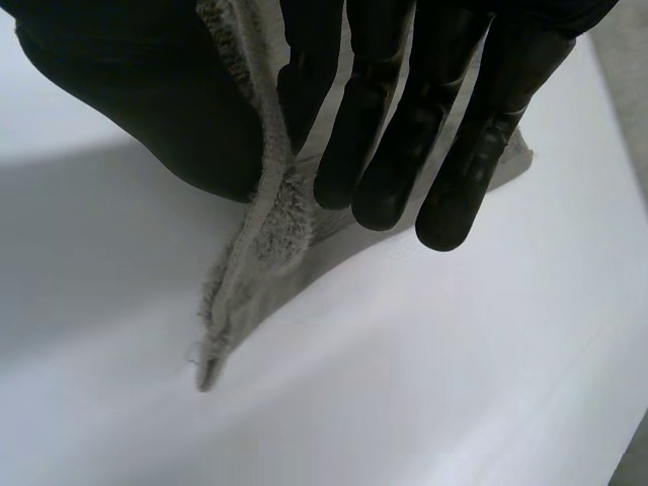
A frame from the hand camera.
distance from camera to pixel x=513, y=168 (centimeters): 41
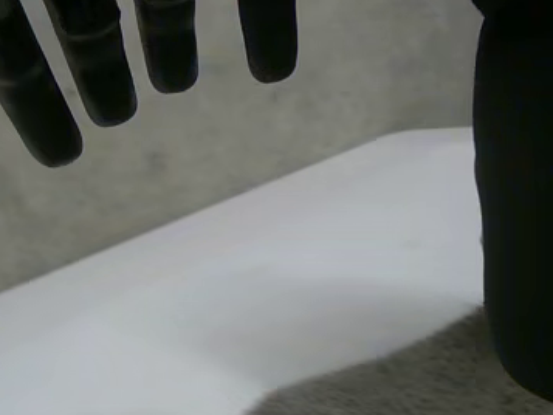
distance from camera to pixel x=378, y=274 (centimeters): 42
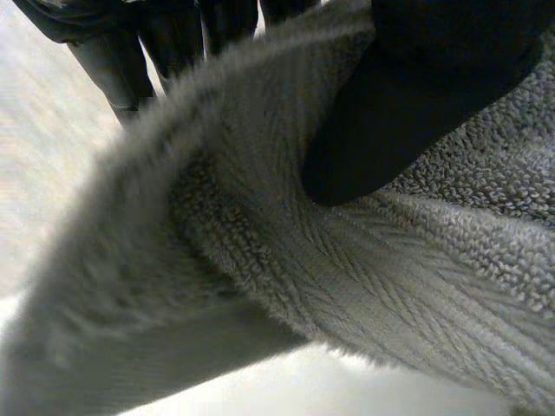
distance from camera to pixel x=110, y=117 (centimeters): 50
